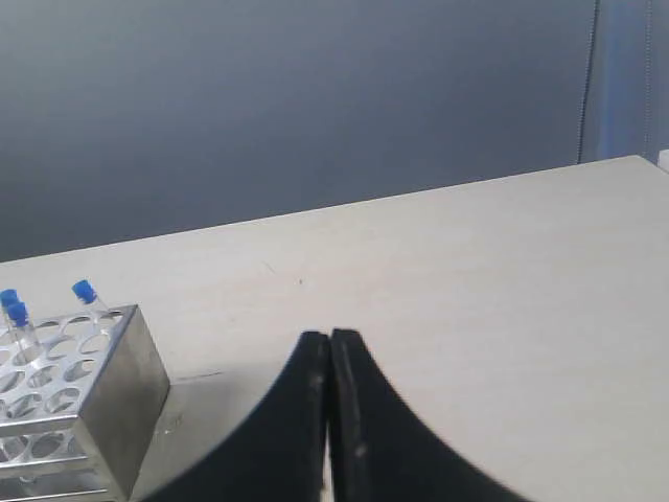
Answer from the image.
How much distance separates the camera from the surface at (488, 182)?
68.7cm

How much distance separates the camera from the surface at (448, 402)?
37.6cm

How much distance separates the camera from the surface at (584, 97)?
89.2cm

How much distance separates the camera from the surface at (245, 88)?
86.7cm

How much distance separates the camera from the surface at (653, 389)?
35.6cm

How much distance separates the camera from the surface at (614, 246)?
51.1cm

What is the distance between the camera and the surface at (20, 404)?
33.2cm

